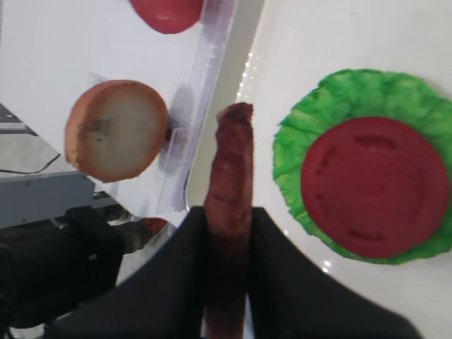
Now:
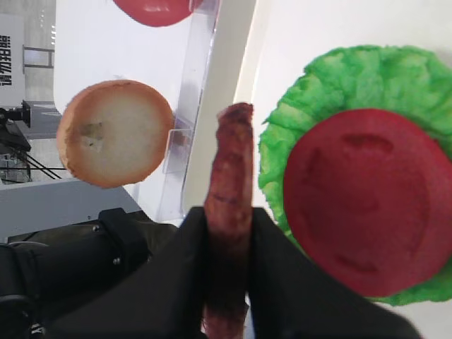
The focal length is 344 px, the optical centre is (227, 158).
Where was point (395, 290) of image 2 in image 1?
[398, 253]
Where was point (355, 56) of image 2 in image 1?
[361, 76]
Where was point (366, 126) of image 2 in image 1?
[375, 130]
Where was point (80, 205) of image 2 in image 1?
[14, 207]
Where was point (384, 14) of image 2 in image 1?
[378, 44]
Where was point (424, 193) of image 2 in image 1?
[420, 178]
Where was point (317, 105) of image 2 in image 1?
[327, 112]
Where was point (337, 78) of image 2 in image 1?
[345, 92]
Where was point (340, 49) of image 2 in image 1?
[348, 70]
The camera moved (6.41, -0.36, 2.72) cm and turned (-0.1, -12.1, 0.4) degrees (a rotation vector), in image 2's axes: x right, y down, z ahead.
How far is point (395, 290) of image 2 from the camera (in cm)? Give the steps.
In image 1: (398, 253)
Lens distortion: small
With the camera's turn undone = (398, 253) rotated by (0.1, 12.1, -0.4) degrees = (502, 264)
Disparity in x = 502 − 395 = 107 px
Pixels from centre = 502 − 227 = 275 px
Depth = (focal length × move right − pixels from centre × move ahead) ÷ disparity = (344 × 6.41 − 275 × 2.72) ÷ 107 = (2205.04 − 748) ÷ 107 = 1457.04 ÷ 107 = 13.6 cm
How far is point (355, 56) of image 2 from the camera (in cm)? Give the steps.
In image 1: (361, 76)
Lens distortion: small
With the camera's turn undone = (361, 76) rotated by (0.1, 12.1, -0.4) degrees = (453, 65)
Disparity in x = 453 − 355 = 98 px
Pixels from centre = 453 − 227 = 226 px
Depth = (focal length × move right − pixels from centre × move ahead) ÷ disparity = (344 × 6.41 − 226 × 2.72) ÷ 98 = (2205.04 − 614.72) ÷ 98 = 1590.32 ÷ 98 = 16.2 cm
